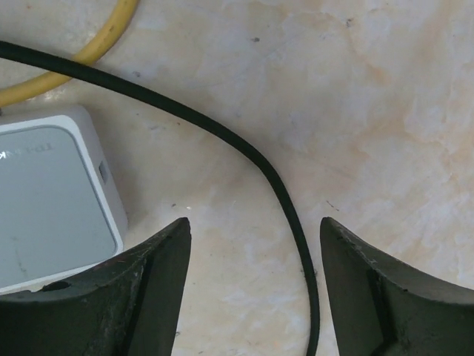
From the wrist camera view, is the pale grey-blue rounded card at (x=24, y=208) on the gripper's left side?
Yes
